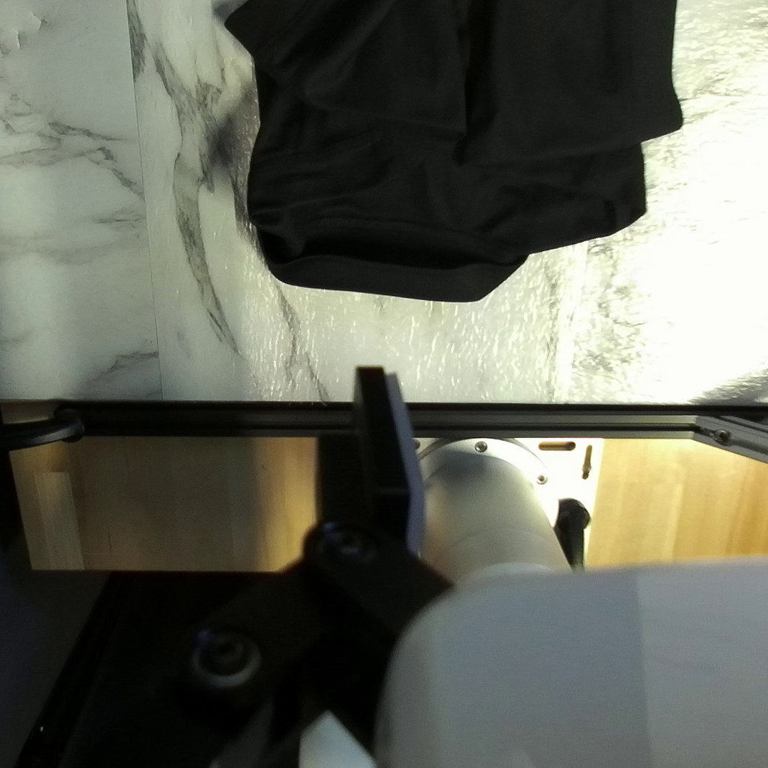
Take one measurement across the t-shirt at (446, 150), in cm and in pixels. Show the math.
Actual span ≈ 24.8 cm
Endpoints: (253, 150), (640, 150)
Span in pixels = 640 - 253 = 387 px
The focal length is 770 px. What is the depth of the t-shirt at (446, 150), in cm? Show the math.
Depth = focal length × actual span / span in pixels = 770 × 24.8 / 387 = 49.3 cm
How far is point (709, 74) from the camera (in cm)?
48.6
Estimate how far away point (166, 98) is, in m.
0.513
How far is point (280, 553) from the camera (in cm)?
65.6
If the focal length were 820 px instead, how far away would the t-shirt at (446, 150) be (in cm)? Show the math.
Depth = focal length × actual span / span in pixels = 820 × 24.8 / 387 = 52.5 cm
